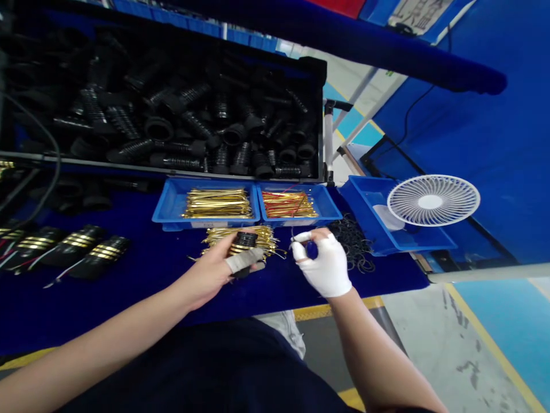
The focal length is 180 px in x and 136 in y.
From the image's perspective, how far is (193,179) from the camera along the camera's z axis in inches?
16.55

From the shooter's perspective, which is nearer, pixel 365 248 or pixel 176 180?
pixel 176 180

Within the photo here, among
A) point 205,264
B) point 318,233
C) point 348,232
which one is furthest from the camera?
point 348,232

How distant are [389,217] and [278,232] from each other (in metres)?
0.344

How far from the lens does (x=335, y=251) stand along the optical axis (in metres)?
0.278

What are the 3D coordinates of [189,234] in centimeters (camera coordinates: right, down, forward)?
(-19.1, 8.3, 39.5)

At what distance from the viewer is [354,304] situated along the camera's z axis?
268 mm

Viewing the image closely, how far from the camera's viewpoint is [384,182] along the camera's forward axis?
549 millimetres

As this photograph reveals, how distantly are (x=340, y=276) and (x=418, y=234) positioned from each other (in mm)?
397

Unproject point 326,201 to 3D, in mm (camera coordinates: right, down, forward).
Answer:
(139, -18, 488)

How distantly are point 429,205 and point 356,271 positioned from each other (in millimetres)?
249

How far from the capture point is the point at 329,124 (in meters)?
0.661

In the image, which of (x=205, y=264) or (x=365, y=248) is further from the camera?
(x=365, y=248)

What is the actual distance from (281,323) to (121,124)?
2.029 ft

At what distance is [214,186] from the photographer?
443 millimetres

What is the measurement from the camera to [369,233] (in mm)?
474

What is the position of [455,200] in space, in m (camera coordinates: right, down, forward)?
(0.372, -0.017, 0.378)

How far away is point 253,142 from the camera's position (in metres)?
0.436

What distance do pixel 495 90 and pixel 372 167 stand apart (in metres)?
0.397

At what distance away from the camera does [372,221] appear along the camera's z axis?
0.468 m

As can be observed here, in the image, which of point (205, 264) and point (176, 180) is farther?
point (176, 180)

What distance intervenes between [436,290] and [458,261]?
5.434 feet

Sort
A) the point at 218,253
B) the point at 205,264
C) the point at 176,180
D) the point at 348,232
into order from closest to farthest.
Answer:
the point at 205,264 < the point at 218,253 < the point at 176,180 < the point at 348,232
